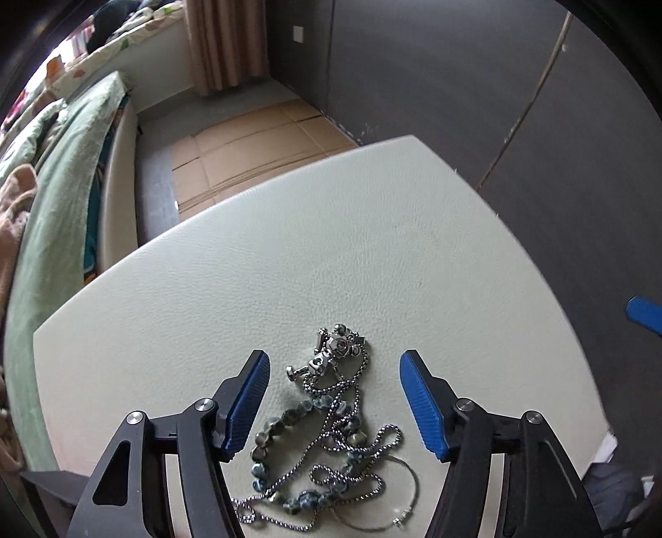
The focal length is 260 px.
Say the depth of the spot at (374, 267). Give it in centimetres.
15.4 centimetres
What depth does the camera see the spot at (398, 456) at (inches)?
4.4 inches
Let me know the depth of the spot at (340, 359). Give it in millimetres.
130 millimetres
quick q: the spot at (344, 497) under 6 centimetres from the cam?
No
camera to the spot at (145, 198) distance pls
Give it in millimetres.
723 millimetres
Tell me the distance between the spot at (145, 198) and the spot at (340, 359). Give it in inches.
39.3 inches
